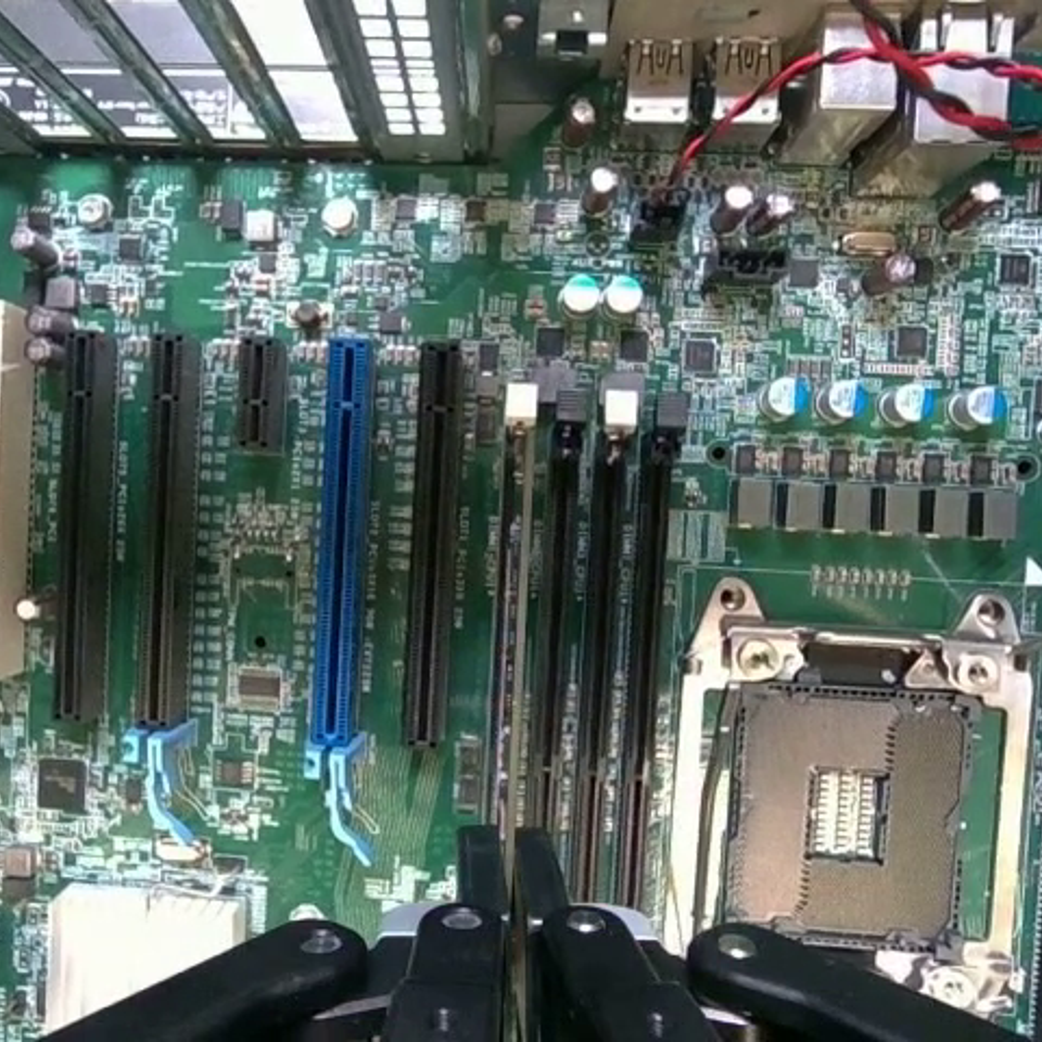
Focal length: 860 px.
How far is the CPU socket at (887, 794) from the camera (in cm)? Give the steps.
Real size ~ 7.9 cm
Edges: (672, 779), (1025, 805)
Apparent size = sqrt((1025 - 672)**2 + (805 - 779)**2) = 354 px
Depth = focal length * real size / apparent size = 860 * 7.9 / 354 = 19.2 cm
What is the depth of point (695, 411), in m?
0.194
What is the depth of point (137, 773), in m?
0.205
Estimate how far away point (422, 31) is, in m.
0.142
